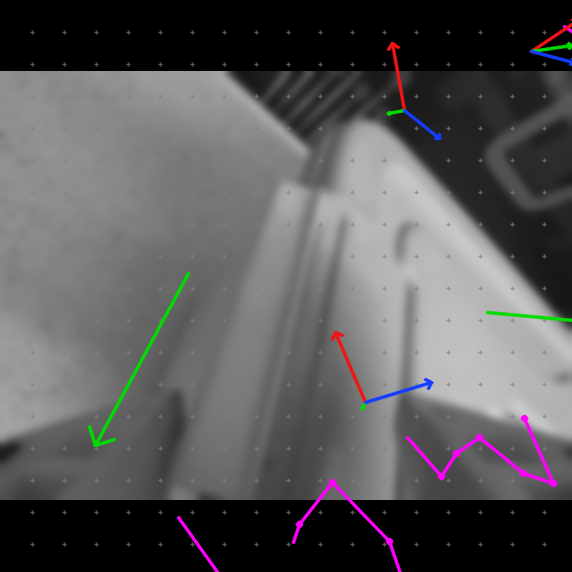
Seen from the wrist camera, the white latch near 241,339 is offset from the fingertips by 1cm to the left.
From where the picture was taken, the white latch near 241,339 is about 8cm away.
